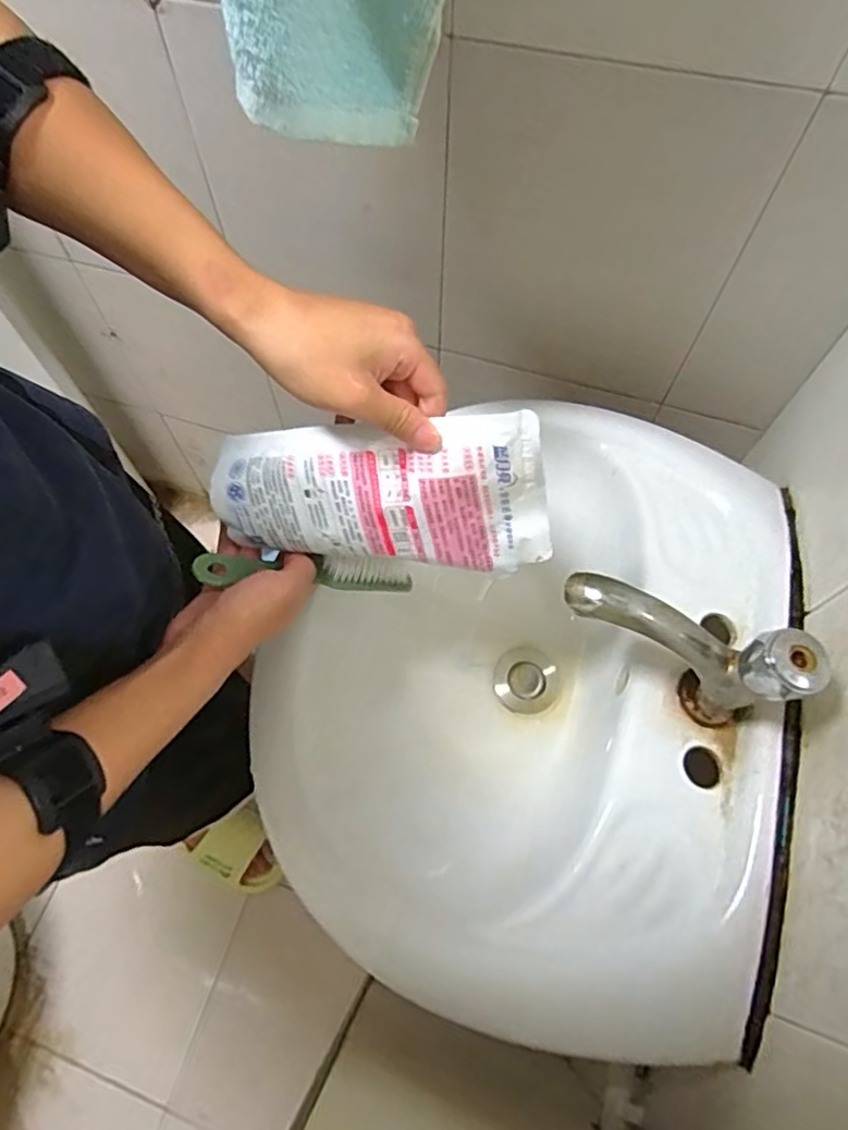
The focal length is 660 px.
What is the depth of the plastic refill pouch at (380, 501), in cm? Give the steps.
Endpoints: (214, 511), (546, 488)
Real size ≈ 21.4 cm
Apparent size = √((546 − 214)² + (511 − 488)²) = 333 px
Distance = focal length × real size / apparent size = 660 × 21.4 / 333 = 42.4 cm
